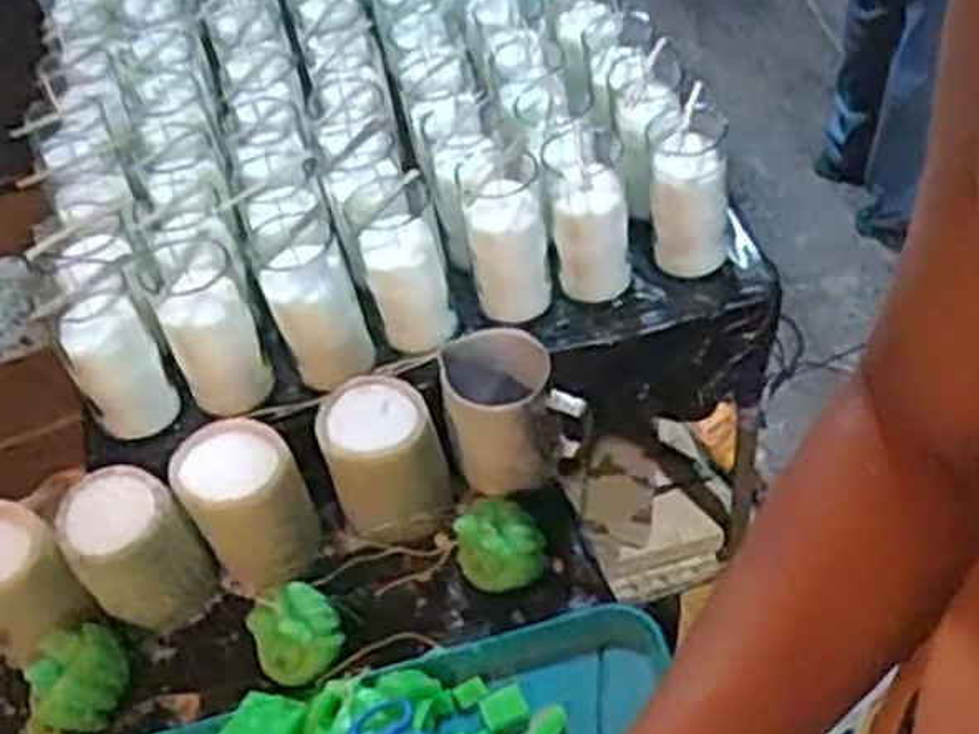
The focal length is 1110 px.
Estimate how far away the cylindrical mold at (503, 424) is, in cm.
88.2
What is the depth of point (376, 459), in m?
0.802
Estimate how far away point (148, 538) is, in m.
0.773
